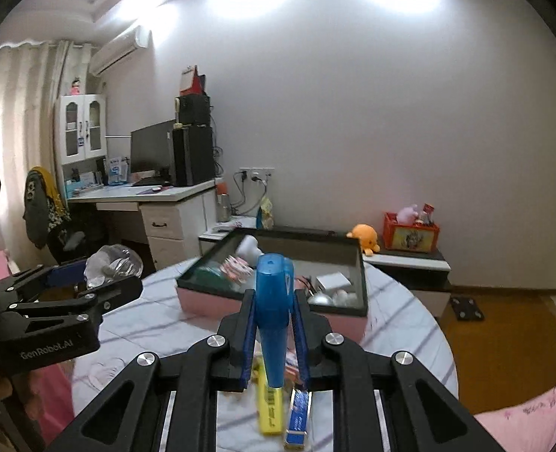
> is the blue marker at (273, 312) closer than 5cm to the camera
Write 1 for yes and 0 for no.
0
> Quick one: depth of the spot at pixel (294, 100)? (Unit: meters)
1.290m
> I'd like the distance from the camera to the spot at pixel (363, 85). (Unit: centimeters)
114.4cm
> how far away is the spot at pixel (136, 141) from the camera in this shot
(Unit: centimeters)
151.3cm
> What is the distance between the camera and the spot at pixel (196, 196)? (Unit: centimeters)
129.0cm
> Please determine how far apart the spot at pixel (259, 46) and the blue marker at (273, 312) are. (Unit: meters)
1.665m
